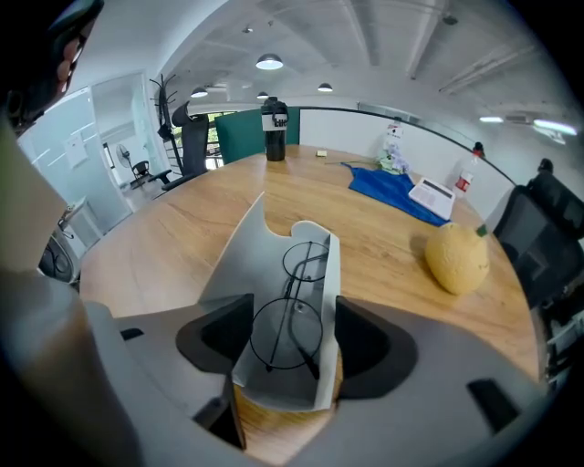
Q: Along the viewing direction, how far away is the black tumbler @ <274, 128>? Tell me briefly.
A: Roughly 37.1 cm.
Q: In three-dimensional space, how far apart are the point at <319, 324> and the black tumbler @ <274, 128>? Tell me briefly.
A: That's roughly 49.1 cm.
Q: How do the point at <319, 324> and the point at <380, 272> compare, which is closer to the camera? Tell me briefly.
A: The point at <319, 324>, I think.
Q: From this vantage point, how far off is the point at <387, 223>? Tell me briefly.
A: Estimated at 21.0 cm.
